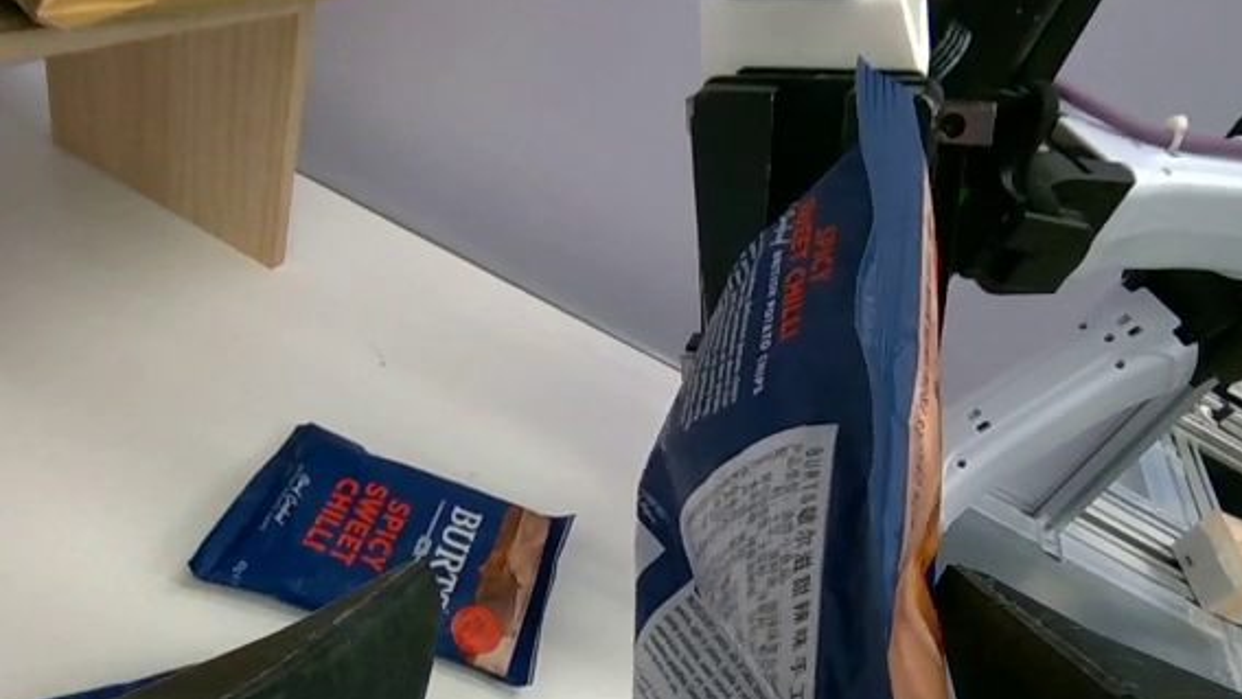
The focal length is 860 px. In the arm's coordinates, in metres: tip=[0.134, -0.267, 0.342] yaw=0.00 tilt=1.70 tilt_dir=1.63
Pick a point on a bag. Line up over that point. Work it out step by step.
Bag: at (334, 513)
Going straight down, the gripper lands: below the picture
Error right in the picture ~ -0.107 m
Error up in the picture ~ 0.265 m
Picture right, in the arm's axes = (cos(yaw), sin(yaw)) = (cos(0.00), sin(0.00)) = (1.000, 0.000)
Picture up, in the arm's axes = (-sin(yaw), cos(yaw)) = (0.000, 1.000)
Move = error right * picture right + error up * picture up = -0.107 * (1.000, 0.000) + 0.265 * (0.000, 1.000) = (-0.107, 0.265) m
Goal = tip + move = (0.134, -0.267) + (-0.107, 0.265) = (0.027, -0.002) m
Length of the move = sqrt((-0.107)**2 + 0.265**2) = 0.286 m
Already lined up (within 0.02 m)? 0.286 >= 0.02, so no
